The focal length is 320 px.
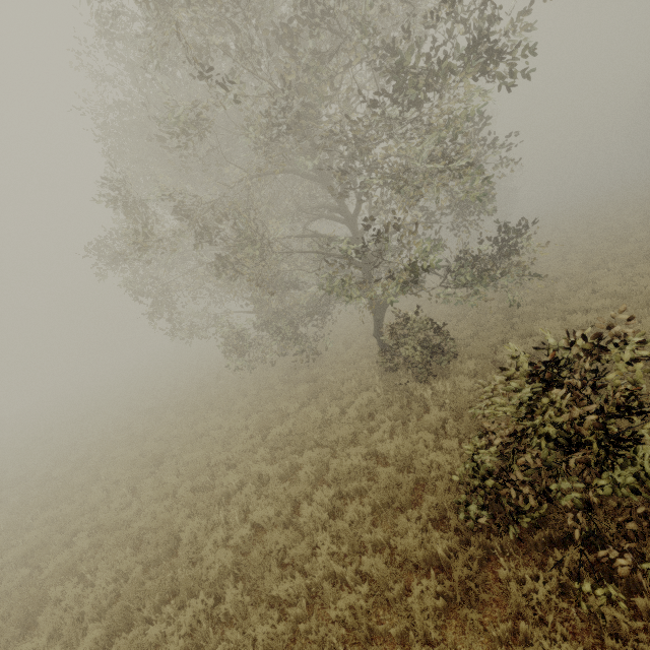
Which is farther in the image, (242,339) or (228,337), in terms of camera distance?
(228,337)

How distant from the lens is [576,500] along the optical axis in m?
3.60

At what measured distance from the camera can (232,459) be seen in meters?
10.4

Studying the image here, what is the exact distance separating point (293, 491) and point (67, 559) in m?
6.29

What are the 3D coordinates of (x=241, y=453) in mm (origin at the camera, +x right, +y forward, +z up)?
(-2709, 10508, -4154)

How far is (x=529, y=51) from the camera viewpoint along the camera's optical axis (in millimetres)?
6328

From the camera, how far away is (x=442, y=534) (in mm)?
5453

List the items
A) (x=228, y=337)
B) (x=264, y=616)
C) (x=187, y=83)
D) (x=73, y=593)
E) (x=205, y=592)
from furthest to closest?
(x=228, y=337) > (x=187, y=83) > (x=73, y=593) > (x=205, y=592) > (x=264, y=616)

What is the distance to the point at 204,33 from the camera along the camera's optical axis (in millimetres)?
8359

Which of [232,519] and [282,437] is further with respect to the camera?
[282,437]

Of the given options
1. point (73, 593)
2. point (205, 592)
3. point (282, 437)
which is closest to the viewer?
point (205, 592)

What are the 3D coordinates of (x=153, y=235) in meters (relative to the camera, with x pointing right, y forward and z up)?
(-5.24, 9.95, 2.75)

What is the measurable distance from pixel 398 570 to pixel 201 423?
11.3m

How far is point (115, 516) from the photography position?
9.66m

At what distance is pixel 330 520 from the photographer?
6.44 meters

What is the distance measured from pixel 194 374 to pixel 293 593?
22.1m

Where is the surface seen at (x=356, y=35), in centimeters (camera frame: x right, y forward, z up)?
(63, 636, 568)

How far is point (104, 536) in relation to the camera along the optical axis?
8.59 m

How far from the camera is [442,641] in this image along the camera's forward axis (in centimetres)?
431

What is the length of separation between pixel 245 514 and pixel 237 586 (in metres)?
2.54

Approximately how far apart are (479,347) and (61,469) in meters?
18.5

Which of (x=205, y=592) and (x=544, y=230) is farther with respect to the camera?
(x=544, y=230)
